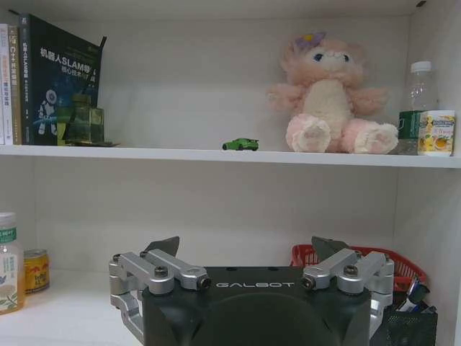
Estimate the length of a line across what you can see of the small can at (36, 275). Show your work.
Actual span: about 9.6 cm
Edge pixels: (35, 249), (37, 291)
Apparent span = sqrt((37 - 35)^2 + (291 - 249)^2) = 42 px
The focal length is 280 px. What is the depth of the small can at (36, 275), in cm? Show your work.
Distance from the camera = focal length * actual span / apparent span = 280 * 9.6 / 42 = 64.0 cm
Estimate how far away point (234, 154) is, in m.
0.482
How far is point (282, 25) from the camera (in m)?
0.679
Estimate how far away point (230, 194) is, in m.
0.732
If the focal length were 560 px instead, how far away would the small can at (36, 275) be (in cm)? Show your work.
Distance from the camera = focal length * actual span / apparent span = 560 * 9.6 / 42 = 128.0 cm
